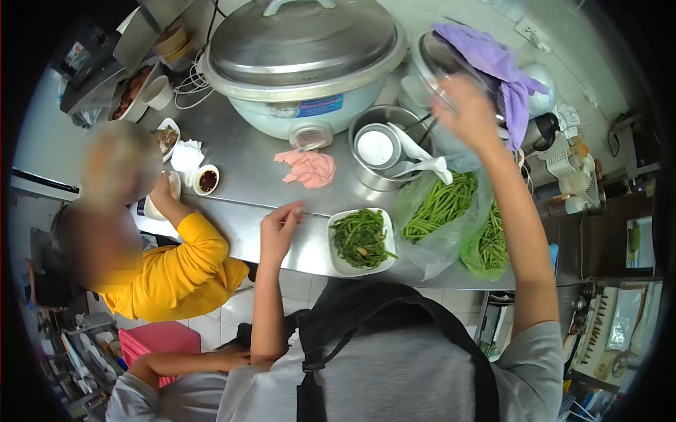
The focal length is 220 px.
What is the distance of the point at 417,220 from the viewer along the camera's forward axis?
47.8 centimetres

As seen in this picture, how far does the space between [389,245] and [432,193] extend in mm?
157

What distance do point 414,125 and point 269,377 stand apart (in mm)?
566

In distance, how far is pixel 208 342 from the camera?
1.216m

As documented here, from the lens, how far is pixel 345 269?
0.506 meters

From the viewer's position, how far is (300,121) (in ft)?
1.355

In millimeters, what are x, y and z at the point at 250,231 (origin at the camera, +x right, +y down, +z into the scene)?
(-233, 29, 531)

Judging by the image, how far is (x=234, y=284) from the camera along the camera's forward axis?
751mm

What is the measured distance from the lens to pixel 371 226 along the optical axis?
1.642ft

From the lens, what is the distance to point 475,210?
17.63 inches

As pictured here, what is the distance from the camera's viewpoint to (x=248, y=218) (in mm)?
536

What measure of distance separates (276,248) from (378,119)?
42.6 cm

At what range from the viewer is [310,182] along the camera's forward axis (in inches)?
21.12

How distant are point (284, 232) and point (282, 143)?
30.3cm

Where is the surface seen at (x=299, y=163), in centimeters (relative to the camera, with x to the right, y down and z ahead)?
(-10.2, -14.6, 53.1)

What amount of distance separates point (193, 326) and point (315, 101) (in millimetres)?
1675

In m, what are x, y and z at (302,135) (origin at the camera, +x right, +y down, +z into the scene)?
(-0.081, -0.185, 0.443)
